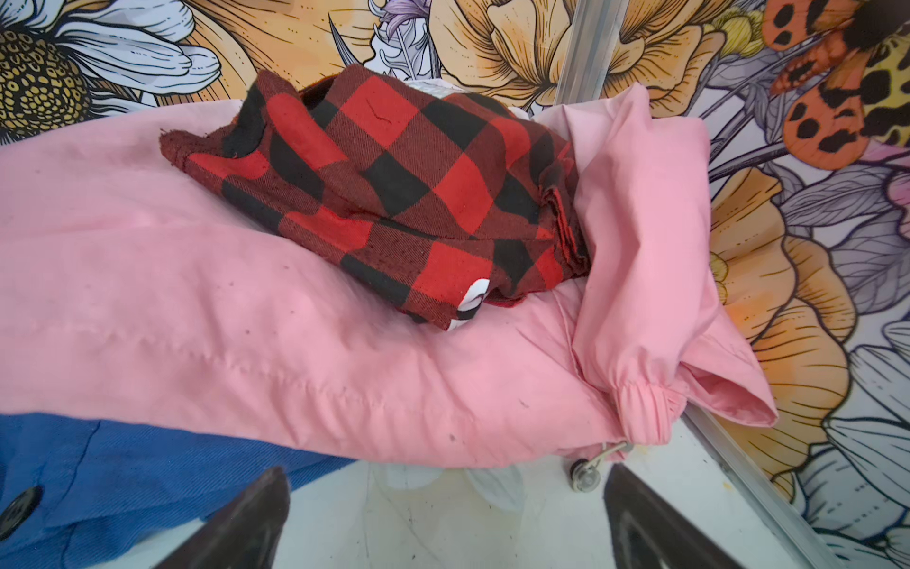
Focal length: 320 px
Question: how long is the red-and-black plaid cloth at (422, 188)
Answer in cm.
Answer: 22.6 centimetres.

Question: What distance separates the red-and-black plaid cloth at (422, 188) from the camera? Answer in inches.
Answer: 7.4 inches.

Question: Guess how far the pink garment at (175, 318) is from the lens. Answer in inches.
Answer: 4.5 inches.

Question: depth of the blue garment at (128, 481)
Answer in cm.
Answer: 15.2 centimetres.

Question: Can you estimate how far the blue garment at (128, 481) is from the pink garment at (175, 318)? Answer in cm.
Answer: 10.1 centimetres.

